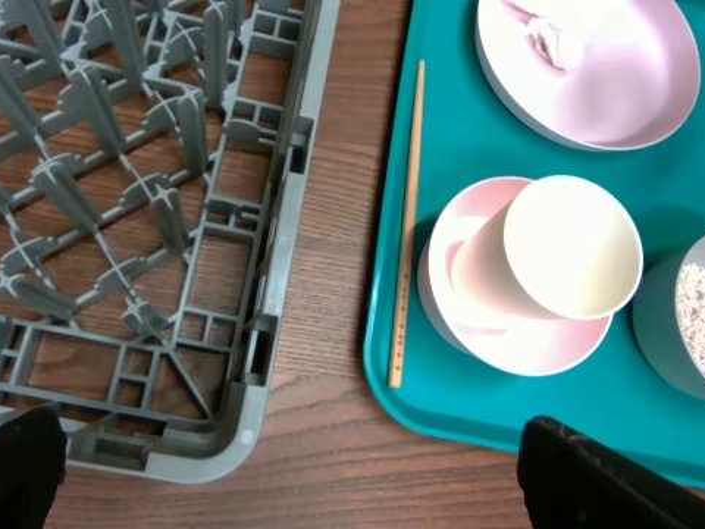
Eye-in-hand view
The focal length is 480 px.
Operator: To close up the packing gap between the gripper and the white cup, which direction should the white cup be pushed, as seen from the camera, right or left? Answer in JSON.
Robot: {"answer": "left"}
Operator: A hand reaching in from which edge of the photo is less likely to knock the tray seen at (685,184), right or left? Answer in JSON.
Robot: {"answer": "left"}
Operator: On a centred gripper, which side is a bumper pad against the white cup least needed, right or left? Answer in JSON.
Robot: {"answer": "left"}
